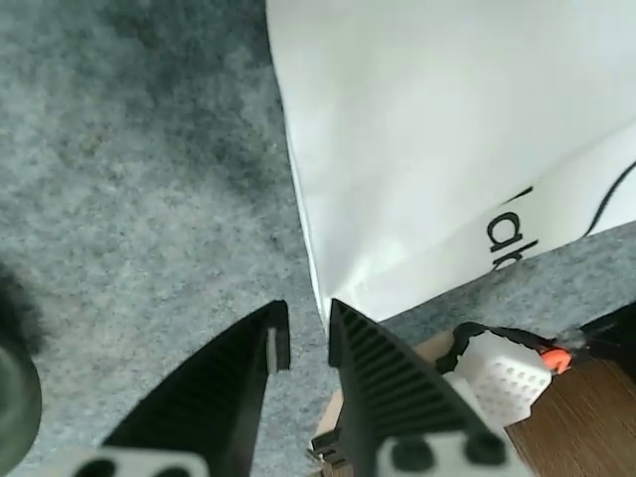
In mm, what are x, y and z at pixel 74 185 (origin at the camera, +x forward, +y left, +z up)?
(118, 63, 14)

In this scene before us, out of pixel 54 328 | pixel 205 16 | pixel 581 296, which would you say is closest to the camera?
pixel 205 16

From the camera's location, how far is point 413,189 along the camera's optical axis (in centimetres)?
14.5

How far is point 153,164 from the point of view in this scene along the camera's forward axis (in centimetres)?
12.0

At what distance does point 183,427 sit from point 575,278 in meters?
0.190

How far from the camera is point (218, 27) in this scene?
0.335 ft

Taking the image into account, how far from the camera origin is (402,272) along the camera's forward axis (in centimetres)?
17.0

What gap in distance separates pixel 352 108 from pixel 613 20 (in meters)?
0.077

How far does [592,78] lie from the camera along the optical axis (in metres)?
0.135

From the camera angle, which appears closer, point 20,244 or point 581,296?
point 20,244

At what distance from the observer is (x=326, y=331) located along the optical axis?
0.179 m

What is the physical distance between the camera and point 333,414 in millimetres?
229

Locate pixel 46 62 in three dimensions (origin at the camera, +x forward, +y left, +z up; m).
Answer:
(0.098, 0.059, 0.039)

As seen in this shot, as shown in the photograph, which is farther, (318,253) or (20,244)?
(318,253)

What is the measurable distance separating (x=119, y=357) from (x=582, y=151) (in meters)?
0.179

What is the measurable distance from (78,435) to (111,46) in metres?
0.164

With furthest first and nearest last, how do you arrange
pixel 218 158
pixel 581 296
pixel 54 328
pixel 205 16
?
pixel 581 296, pixel 54 328, pixel 218 158, pixel 205 16

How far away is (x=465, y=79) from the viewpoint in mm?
125

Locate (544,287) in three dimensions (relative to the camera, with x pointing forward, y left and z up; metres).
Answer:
(0.205, -0.104, -0.022)

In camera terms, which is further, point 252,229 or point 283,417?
point 283,417

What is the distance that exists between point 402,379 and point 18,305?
0.389ft

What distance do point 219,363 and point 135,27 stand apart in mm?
76

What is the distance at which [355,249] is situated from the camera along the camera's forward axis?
0.507ft
